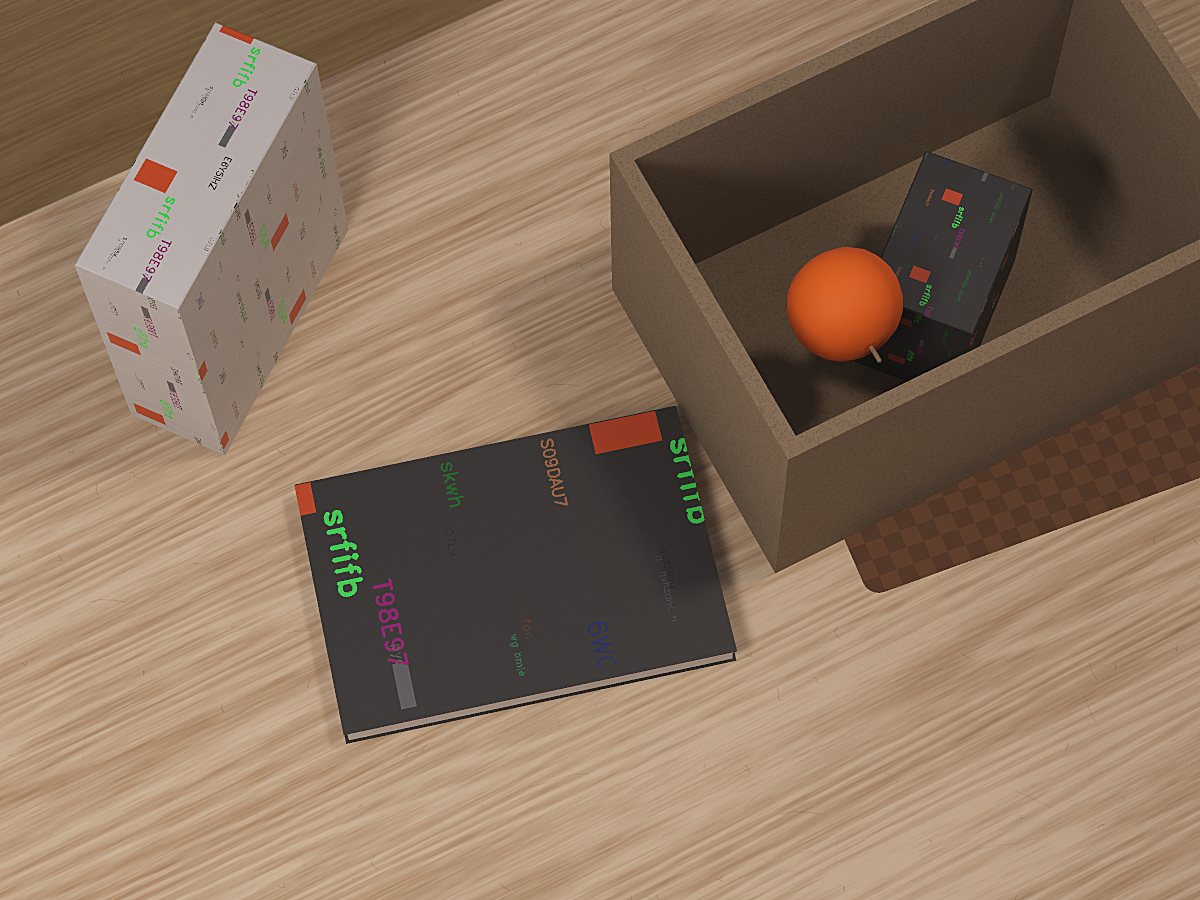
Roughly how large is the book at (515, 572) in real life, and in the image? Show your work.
Real span: about 22.1 cm
Opposite edges: (320, 614), (707, 532)
Apparent span = sqrt((707 - 320)^2 + (614 - 532)^2) = 396 px
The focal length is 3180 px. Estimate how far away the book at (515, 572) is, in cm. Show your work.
Distance = focal length * real span / apparent span = 3180 * 22.1 / 396 = 177.5 cm
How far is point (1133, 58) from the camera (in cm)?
175.4
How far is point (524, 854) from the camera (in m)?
1.731
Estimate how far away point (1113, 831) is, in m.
1.732
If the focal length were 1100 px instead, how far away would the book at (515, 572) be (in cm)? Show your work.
Distance = focal length * real span / apparent span = 1100 * 22.1 / 396 = 61.4 cm
